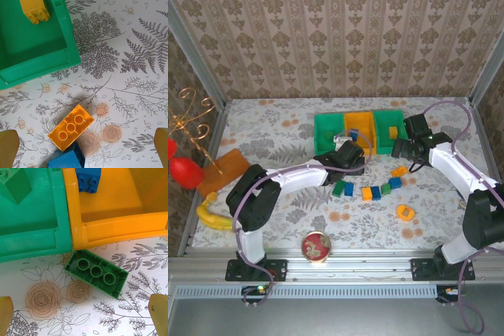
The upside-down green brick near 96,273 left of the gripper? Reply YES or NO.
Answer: NO
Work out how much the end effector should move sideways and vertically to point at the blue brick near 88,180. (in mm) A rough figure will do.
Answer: right by 12 mm, up by 79 mm
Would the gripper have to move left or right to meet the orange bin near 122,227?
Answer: right
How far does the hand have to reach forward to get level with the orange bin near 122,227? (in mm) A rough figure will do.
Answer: ~69 mm
